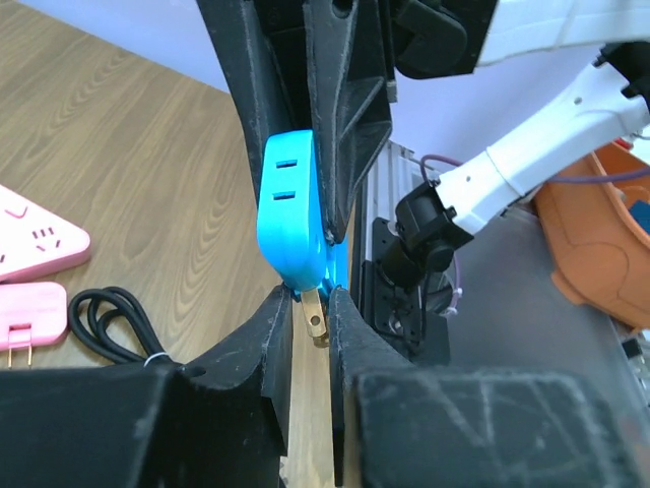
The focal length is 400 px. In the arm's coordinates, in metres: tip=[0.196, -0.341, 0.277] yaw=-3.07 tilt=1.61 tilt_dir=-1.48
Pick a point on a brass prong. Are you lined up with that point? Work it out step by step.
Brass prong: pixel (312, 316)
Spot straight below the gripper: (312, 293)
Gap right in the picture ≈ -0.001 m
Gap up in the picture ≈ -0.014 m
Picture right, in the arm's axes = (cos(yaw), sin(yaw)) = (cos(-3.07), sin(-3.07)) = (-0.997, -0.072)
Picture up, in the arm's axes = (-sin(yaw), cos(yaw)) = (0.072, -0.997)
Move = gap right · picture right + gap up · picture up = -0.001 · (-0.997, -0.072) + (-0.014) · (0.072, -0.997) = (0.000, 0.014) m
New position = tip + move = (0.196, -0.341) + (0.000, 0.014) = (0.196, -0.327) m
Distance to move = √(0.000² + 0.014²) = 0.014 m
Lined up (within 0.02 m)? 0.014 < 0.02, so yes
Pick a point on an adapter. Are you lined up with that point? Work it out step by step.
Adapter: pixel (289, 203)
Spot straight below the gripper: (312, 293)
Gap right in the picture ≈ -0.020 m
Gap up in the picture ≈ 0.005 m
Picture right, in the arm's axes = (cos(yaw), sin(yaw)) = (cos(-3.07), sin(-3.07)) = (-0.997, -0.072)
Picture up, in the arm's axes = (-sin(yaw), cos(yaw)) = (0.072, -0.997)
Move = gap right · picture right + gap up · picture up = -0.020 · (-0.997, -0.072) + 0.005 · (0.072, -0.997) = (0.020, -0.004) m
New position = tip + move = (0.196, -0.341) + (0.020, -0.004) = (0.216, -0.345) m
Distance to move = √(0.020² + (-0.004)²) = 0.02040 m
Lined up (within 0.02 m)? 0.02040 ≥ 0.02, so no
